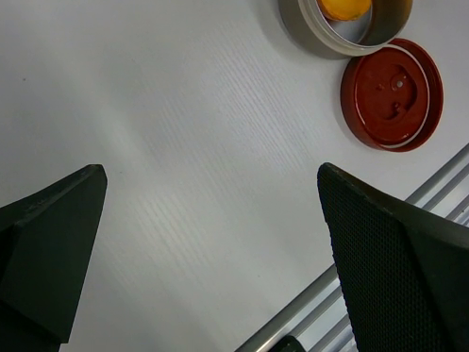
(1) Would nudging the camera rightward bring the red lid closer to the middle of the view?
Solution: yes
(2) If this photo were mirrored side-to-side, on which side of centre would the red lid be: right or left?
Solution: left
